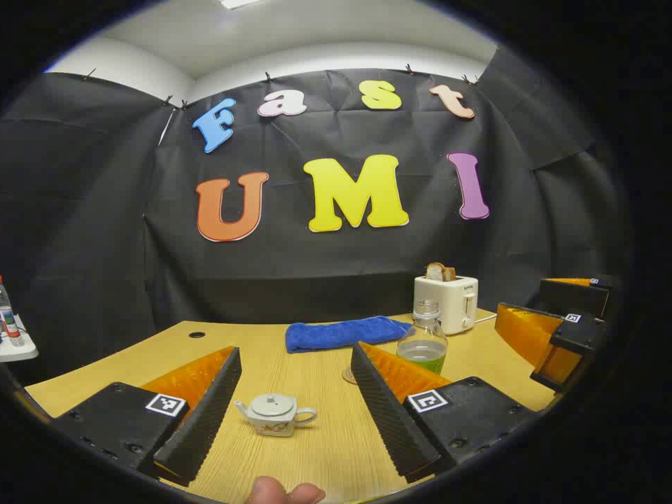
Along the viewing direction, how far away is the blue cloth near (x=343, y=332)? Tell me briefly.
About 0.562 m.
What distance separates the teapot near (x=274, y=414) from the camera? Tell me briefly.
The depth is 0.175 m.
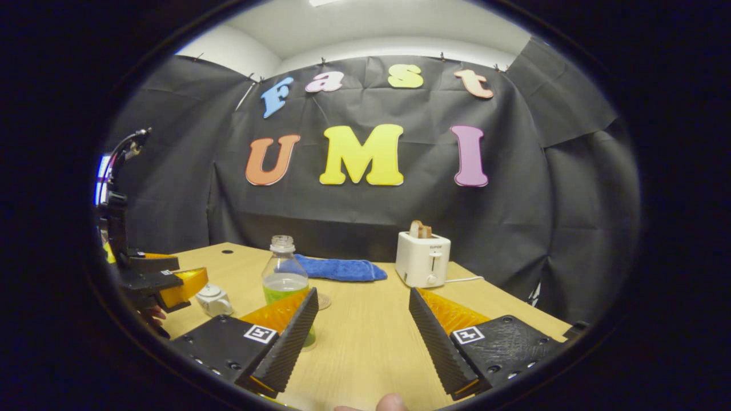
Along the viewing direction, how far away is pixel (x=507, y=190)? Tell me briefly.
About 0.595 m.
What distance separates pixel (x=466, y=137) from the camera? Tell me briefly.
The depth is 0.644 m.
